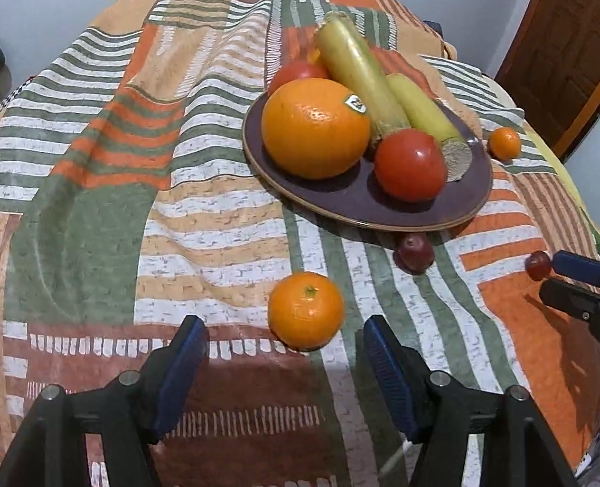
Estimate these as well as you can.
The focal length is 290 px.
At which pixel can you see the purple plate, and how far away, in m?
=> [332, 205], 0.161 m
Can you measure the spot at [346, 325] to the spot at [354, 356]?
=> 0.016 m
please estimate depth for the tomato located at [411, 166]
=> 0.147 m
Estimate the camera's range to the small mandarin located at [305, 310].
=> 0.118 m
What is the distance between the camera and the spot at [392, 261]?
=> 0.157 m
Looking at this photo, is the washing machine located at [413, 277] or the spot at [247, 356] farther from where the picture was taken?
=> I can't spot any washing machine.
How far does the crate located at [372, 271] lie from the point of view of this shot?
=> The camera can't see the crate from here.
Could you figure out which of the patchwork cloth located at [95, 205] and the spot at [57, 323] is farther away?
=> the patchwork cloth located at [95, 205]
